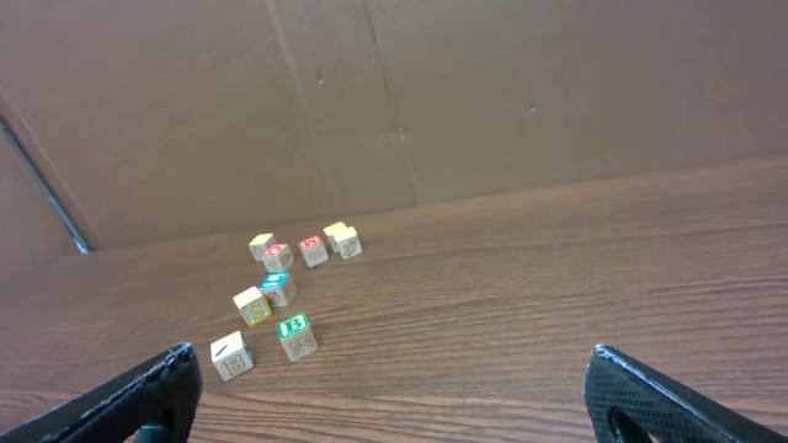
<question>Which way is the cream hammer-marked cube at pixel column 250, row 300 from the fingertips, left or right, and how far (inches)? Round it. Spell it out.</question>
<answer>six inches left</answer>
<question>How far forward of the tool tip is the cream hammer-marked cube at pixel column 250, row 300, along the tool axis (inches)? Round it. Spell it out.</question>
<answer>twelve inches</answer>
